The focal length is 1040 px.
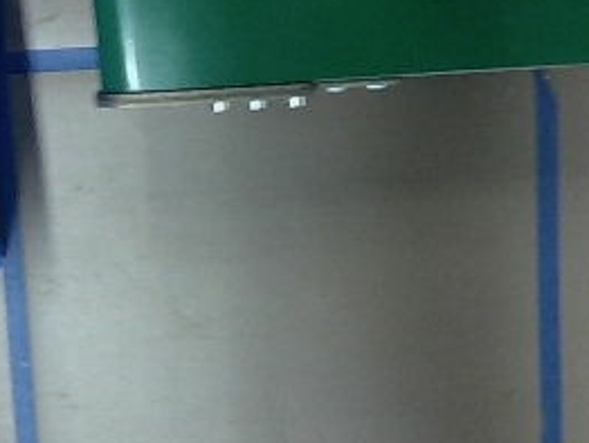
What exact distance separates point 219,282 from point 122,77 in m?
0.128

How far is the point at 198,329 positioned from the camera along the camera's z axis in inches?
18.86

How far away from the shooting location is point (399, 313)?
486 millimetres

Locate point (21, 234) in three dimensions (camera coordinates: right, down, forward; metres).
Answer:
(-0.122, 0.006, 0.461)

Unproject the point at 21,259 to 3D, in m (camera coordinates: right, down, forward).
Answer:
(-0.123, 0.018, 0.463)

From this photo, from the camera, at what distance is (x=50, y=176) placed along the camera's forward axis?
0.456 meters

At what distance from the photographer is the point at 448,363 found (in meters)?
0.493

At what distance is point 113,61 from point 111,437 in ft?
0.632

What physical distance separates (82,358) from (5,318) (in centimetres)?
3.9

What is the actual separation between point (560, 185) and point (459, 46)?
4.56 inches

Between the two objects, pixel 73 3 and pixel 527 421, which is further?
pixel 527 421

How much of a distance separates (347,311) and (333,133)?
0.082m

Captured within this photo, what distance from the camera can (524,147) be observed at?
0.473m

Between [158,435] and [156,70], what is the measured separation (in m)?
0.189

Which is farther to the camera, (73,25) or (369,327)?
(369,327)

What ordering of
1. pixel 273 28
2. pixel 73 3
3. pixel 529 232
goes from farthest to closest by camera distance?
pixel 529 232 → pixel 73 3 → pixel 273 28

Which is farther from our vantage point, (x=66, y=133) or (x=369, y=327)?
(x=369, y=327)

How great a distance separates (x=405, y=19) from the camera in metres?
0.386

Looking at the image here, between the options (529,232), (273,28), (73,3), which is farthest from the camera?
(529,232)

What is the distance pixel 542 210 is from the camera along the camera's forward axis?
48.0 centimetres

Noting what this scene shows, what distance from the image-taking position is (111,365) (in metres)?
0.479

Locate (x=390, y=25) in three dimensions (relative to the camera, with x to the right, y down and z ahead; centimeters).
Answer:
(3.5, -7.2, 38.5)

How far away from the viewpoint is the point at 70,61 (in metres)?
0.444
